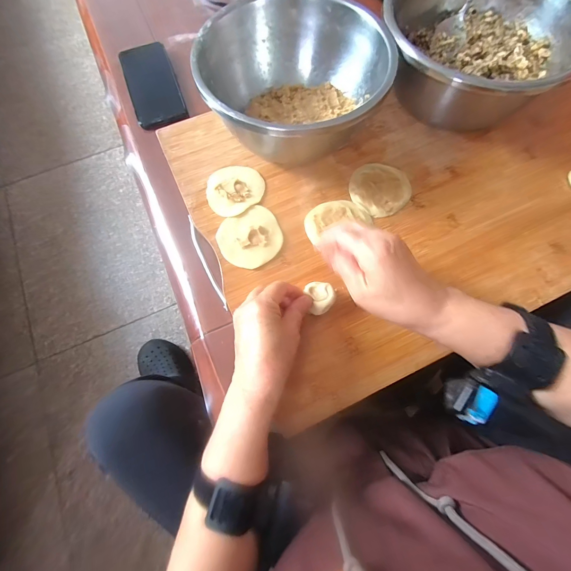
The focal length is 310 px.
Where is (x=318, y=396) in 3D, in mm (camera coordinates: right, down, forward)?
(35, 117, 324)

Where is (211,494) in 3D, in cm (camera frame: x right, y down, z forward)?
(-6.1, 17.1, 25.2)

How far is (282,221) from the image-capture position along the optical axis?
0.392 m

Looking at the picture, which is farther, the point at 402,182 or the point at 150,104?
the point at 150,104

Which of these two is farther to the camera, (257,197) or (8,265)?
(8,265)

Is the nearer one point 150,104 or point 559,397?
point 559,397

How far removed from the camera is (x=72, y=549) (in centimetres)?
65.2

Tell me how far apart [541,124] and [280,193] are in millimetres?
385

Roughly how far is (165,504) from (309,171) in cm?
43.4

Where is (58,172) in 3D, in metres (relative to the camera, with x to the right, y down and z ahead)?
(-0.718, -0.359, 0.975)

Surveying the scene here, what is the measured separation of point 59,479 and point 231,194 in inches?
30.45

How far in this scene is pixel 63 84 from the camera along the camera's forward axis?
109.4cm

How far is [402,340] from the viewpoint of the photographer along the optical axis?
33.9 centimetres

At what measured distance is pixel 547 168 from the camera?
16.34 inches

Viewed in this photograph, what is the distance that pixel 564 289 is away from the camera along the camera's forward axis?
0.361 m

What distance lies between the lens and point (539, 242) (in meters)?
0.379

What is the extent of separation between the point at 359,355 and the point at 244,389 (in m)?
0.136

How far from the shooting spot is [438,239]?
383 mm

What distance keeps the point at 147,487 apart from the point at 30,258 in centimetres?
86.4

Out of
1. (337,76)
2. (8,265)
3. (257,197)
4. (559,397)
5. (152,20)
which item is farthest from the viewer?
(8,265)

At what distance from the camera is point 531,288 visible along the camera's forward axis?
1.187 ft

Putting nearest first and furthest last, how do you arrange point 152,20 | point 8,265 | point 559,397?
point 559,397 < point 152,20 < point 8,265

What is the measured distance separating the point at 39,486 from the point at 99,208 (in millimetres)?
733
